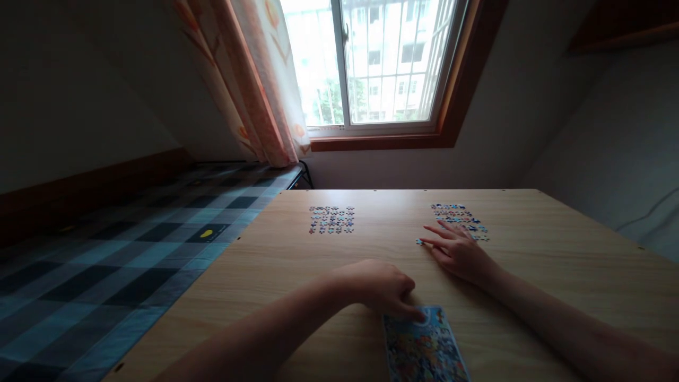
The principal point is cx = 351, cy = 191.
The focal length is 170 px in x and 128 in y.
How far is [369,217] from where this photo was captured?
1.583 ft

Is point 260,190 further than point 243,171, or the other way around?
point 243,171

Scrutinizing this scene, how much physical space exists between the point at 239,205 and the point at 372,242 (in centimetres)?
68.6

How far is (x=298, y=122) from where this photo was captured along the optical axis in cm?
102.2

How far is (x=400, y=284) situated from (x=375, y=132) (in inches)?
45.27

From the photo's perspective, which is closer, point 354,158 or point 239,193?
point 239,193

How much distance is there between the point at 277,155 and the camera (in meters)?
1.008

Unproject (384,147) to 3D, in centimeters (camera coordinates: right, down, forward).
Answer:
(21.6, -38.4, 111.2)

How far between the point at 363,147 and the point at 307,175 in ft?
1.579

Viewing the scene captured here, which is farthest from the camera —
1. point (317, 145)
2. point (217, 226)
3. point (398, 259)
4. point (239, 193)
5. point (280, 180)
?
point (317, 145)

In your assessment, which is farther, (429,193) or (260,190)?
(260,190)

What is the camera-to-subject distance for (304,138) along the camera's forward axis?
108.6 cm

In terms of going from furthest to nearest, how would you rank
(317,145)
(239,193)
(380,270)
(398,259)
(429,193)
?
1. (317,145)
2. (239,193)
3. (429,193)
4. (398,259)
5. (380,270)

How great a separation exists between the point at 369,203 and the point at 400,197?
112 millimetres

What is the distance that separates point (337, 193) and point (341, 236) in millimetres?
252

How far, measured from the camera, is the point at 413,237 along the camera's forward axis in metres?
0.403

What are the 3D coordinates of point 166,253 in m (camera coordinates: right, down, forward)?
(-0.587, 0.260, 0.536)

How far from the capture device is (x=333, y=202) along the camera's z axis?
56.7 centimetres

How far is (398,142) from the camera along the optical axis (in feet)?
3.544

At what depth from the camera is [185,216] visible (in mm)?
725

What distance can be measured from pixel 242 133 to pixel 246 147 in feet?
0.351

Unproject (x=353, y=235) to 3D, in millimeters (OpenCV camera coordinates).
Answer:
(4, 144, 423)

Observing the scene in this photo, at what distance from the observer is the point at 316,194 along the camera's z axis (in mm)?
613
